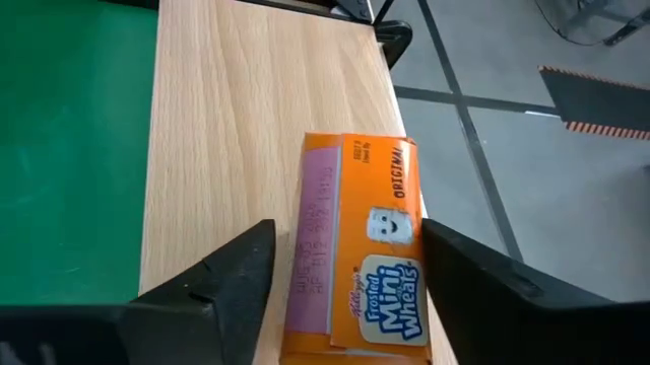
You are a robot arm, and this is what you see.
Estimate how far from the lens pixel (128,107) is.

Roughly 262mm.

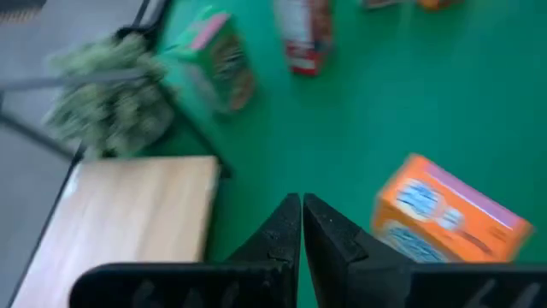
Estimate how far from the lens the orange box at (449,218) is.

Roughly 160mm.

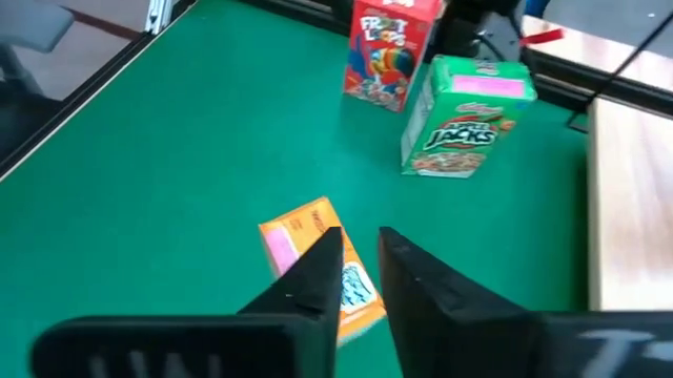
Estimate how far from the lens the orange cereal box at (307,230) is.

Roughly 185mm.

